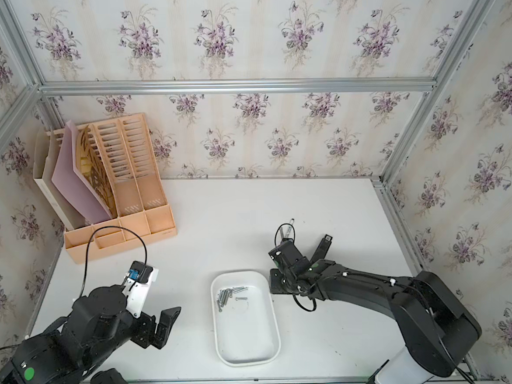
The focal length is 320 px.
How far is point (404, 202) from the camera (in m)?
1.187
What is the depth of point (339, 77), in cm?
98.2
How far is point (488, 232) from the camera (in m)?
0.843
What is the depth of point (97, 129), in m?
1.020
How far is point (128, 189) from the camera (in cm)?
118.5
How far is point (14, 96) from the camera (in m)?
0.877
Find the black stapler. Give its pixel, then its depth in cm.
(326, 242), 101.2 cm
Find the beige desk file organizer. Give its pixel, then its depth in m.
(119, 155), 1.112 m
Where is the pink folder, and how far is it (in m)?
(63, 173), 0.839 m
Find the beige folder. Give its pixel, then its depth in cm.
(47, 144), 88.6 cm
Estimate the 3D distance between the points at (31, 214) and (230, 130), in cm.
68.8
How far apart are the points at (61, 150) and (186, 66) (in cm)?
43.4
